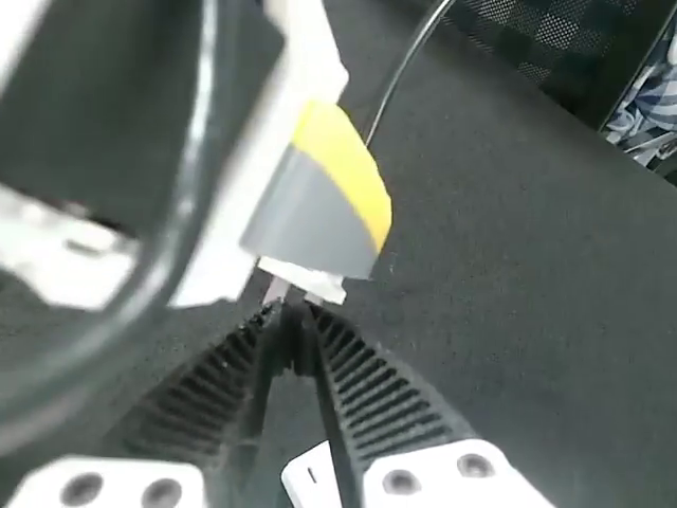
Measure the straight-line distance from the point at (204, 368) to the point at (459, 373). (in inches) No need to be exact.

7in

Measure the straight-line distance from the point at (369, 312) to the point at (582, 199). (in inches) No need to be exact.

8in

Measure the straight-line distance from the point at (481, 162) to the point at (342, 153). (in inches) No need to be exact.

13in

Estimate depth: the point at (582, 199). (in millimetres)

358mm

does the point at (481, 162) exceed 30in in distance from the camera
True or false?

False

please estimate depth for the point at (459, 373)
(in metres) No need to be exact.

0.26m

